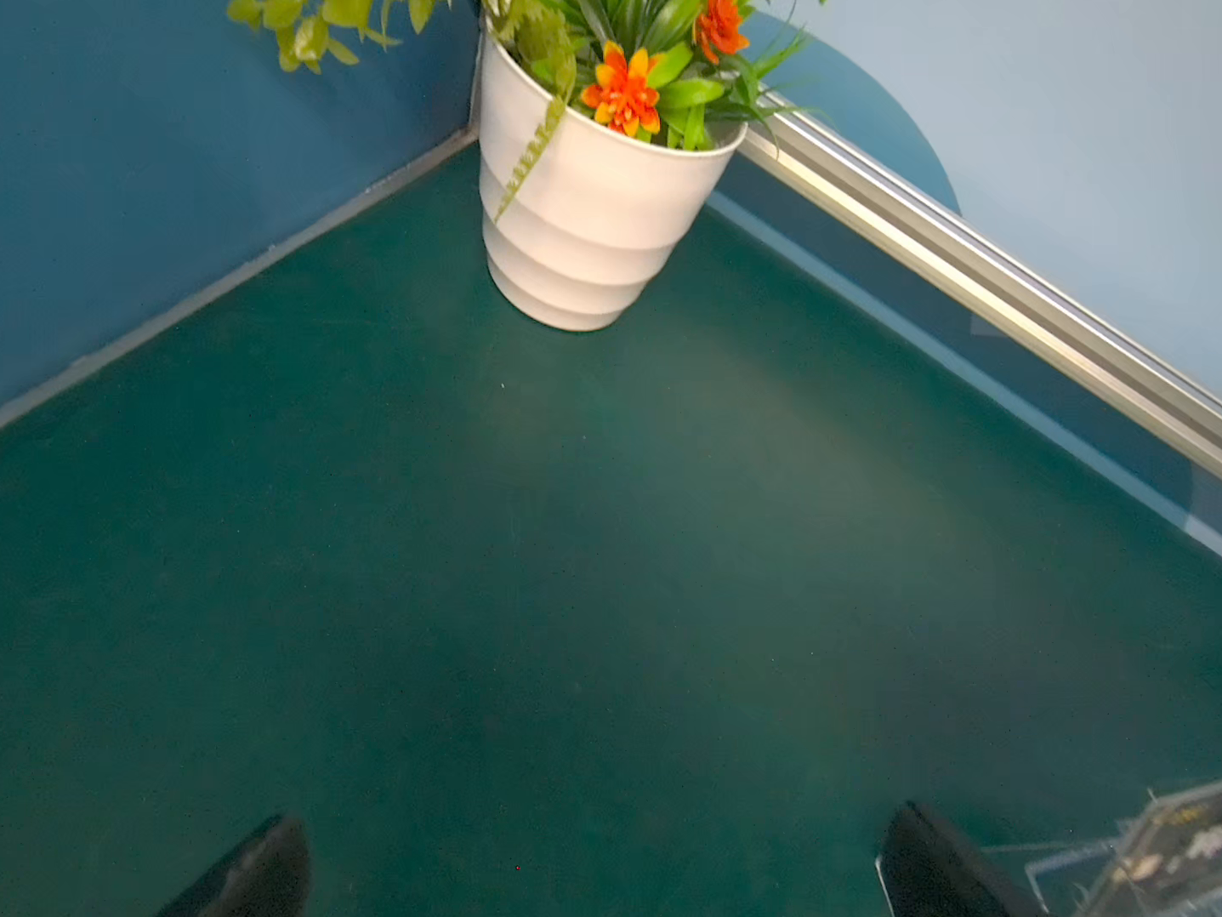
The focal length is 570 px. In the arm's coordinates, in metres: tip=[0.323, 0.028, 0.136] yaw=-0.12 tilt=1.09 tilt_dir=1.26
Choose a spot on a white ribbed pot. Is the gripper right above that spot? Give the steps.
White ribbed pot: pixel (611, 198)
Going straight down, the gripper lands at: (470, 850)
Error right in the image ≈ 0.018 m
Error up in the image ≈ 0.211 m
Image right, in the arm's axes = (cos(yaw), sin(yaw)) = (cos(-0.12), sin(-0.12)) = (0.993, -0.120)
Image up, in the arm's axes = (-sin(yaw), cos(yaw)) = (0.120, 0.993)
Move = error right × image right + error up × image up = 0.018 × (0.993, -0.120) + 0.211 × (0.120, 0.993) = (0.043, 0.207) m
New position = tip + move = (0.323, 0.028) + (0.043, 0.207) = (0.366, 0.235) m
Length of the move = √(0.043² + 0.207²) = 0.211 m
Lined up (within 0.02 m)? 0.211 ≥ 0.02, so no
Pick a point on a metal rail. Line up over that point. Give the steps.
Metal rail: pixel (837, 177)
Going straight down, the gripper lands at: (470, 850)
Error right in the image ≈ 0.186 m
Error up in the image ≈ 0.351 m
Image right, in the arm's axes = (cos(yaw), sin(yaw)) = (cos(-0.12), sin(-0.12)) = (0.993, -0.120)
Image up, in the arm's axes = (-sin(yaw), cos(yaw)) = (0.120, 0.993)
Move = error right × image right + error up × image up = 0.186 × (0.993, -0.120) + 0.351 × (0.120, 0.993) = (0.227, 0.326) m
New position = tip + move = (0.323, 0.028) + (0.227, 0.326) = (0.550, 0.354) m
Length of the move = √(0.227² + 0.326²) = 0.397 m
Lined up to begin with (within 0.02 m)? 0.397 ≥ 0.02, so no
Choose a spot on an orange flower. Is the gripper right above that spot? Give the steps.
Orange flower: pixel (622, 96)
Going straight down, the gripper lands at: (470, 850)
Error right in the image ≈ 0.012 m
Error up in the image ≈ 0.226 m
Image right, in the arm's axes = (cos(yaw), sin(yaw)) = (cos(-0.12), sin(-0.12)) = (0.993, -0.120)
Image up, in the arm's axes = (-sin(yaw), cos(yaw)) = (0.120, 0.993)
Move = error right × image right + error up × image up = 0.012 × (0.993, -0.120) + 0.226 × (0.120, 0.993) = (0.039, 0.223) m
New position = tip + move = (0.323, 0.028) + (0.039, 0.223) = (0.362, 0.251) m
Length of the move = √(0.039² + 0.223²) = 0.226 m
Lined up (within 0.02 m)? 0.226 ≥ 0.02, so no
